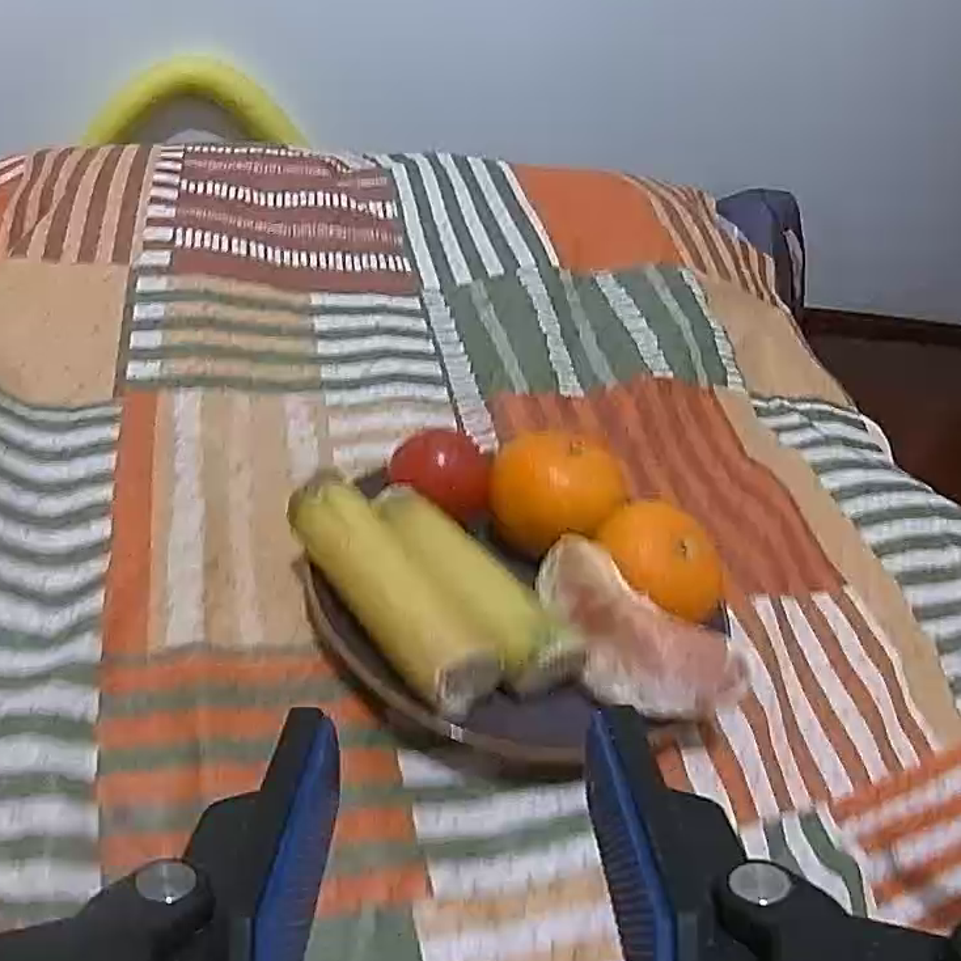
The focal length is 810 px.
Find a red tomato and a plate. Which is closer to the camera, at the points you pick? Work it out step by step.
Red tomato: at (439, 458), depth ≈ 37.4 cm
Plate: at (541, 731), depth ≈ 30.3 cm
Comparison: 30.3 < 37.4
Closer: plate
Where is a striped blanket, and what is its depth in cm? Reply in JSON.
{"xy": [9, 630], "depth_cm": 29.8}
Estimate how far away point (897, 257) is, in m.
1.769
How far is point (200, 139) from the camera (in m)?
1.190
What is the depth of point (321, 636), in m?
0.331
